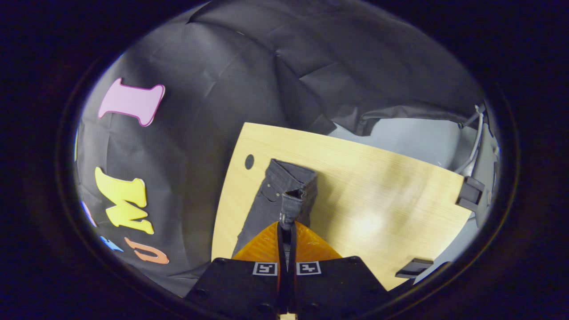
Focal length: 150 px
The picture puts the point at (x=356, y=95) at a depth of 73 centimeters.
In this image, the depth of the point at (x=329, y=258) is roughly 7 centimeters.
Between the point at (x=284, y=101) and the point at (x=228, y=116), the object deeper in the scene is the point at (x=284, y=101).
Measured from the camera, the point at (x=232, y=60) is 40 centimeters away.
